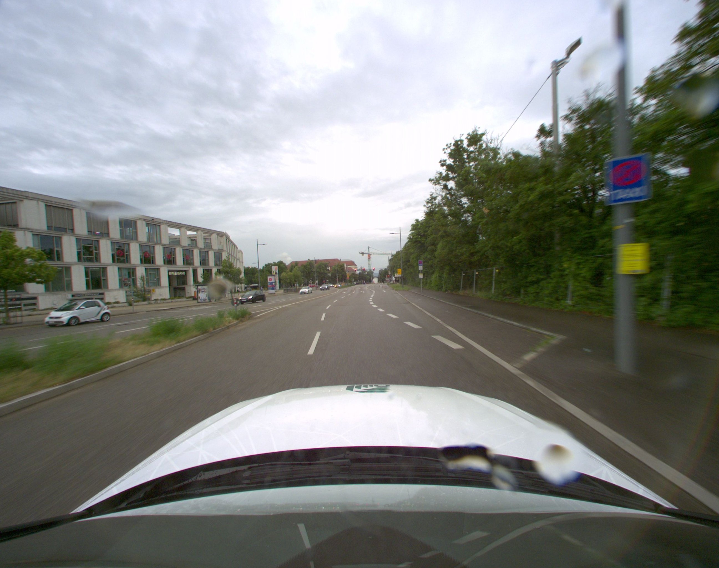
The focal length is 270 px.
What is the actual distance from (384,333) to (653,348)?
571 centimetres

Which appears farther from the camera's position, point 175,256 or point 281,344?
point 175,256

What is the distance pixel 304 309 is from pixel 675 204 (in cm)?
1570

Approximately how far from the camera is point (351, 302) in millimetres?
21760

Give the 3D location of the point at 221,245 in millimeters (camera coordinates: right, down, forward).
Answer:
(-34855, -9017, 65710)

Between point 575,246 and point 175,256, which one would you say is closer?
point 575,246

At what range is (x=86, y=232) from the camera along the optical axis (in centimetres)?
3869

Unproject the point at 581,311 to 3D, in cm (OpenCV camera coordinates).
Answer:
(762, 99, 943)

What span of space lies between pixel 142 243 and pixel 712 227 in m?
61.9

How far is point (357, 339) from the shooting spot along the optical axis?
7.30 m

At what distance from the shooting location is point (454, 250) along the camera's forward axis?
22451 mm

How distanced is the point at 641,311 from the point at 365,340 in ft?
24.6

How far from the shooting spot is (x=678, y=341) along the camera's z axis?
5.18m

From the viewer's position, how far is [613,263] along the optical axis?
9.12m

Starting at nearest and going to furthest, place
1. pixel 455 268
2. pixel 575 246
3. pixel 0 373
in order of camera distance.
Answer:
pixel 0 373 < pixel 575 246 < pixel 455 268

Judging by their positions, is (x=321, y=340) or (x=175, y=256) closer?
(x=321, y=340)

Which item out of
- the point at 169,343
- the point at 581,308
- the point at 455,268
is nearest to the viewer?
the point at 169,343

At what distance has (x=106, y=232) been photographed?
4150 centimetres

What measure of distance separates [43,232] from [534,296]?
177 feet

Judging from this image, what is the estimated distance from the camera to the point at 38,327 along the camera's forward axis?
52.7ft

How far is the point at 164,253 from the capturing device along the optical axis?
5072 cm

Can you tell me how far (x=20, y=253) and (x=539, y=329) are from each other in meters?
27.8

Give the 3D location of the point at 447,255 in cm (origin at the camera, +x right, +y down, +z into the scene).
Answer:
(746, -238, 2423)
